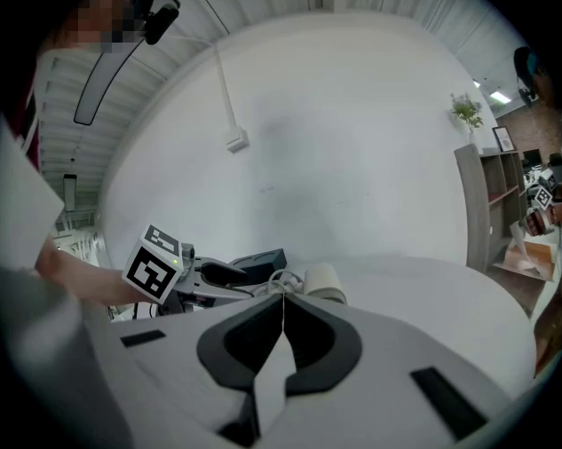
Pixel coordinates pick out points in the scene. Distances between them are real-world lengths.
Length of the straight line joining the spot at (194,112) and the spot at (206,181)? The distance is about 480 mm.
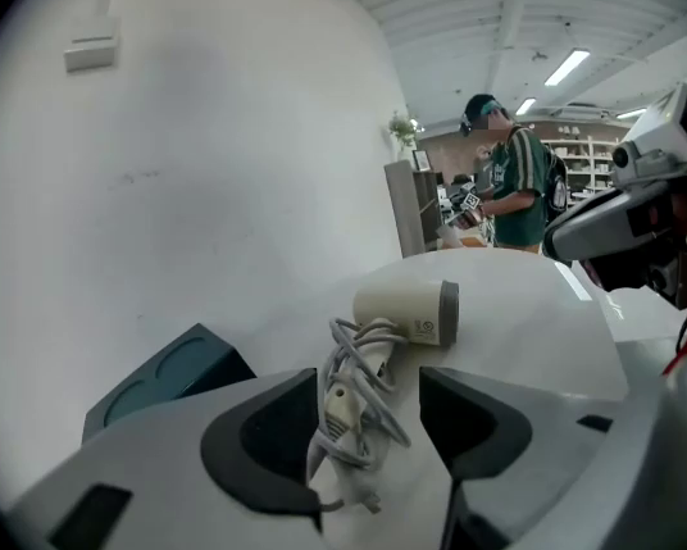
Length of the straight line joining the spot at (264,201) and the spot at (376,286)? The distance is about 308 mm.
